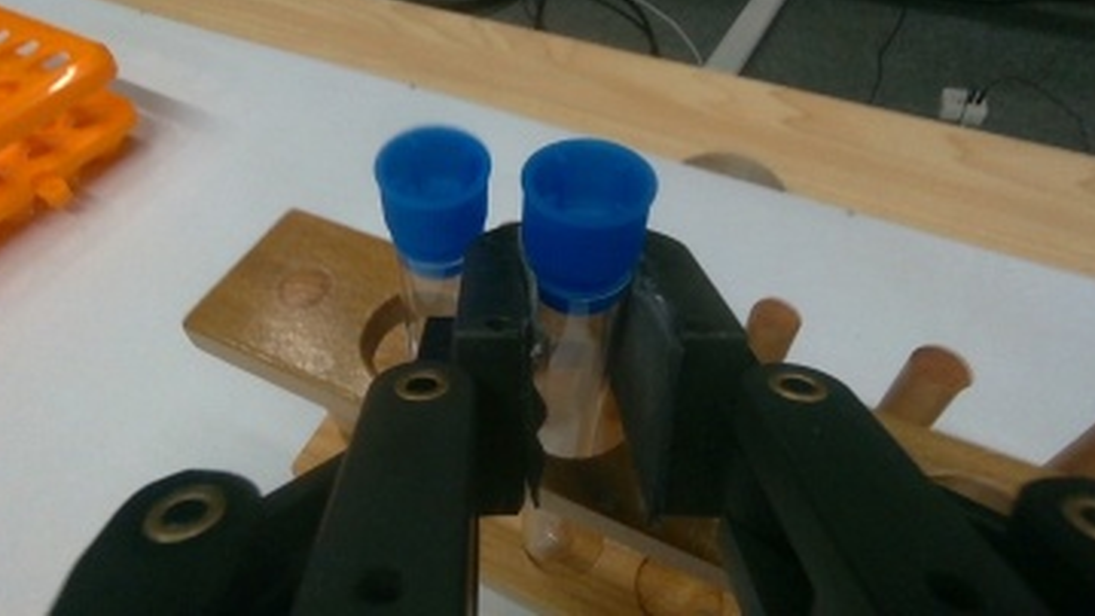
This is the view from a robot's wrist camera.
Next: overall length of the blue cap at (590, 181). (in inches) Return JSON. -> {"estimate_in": 0.8}
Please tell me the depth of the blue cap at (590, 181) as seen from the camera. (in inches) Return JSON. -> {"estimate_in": 3.1}
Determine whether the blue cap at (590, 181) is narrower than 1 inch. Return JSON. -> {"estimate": true}
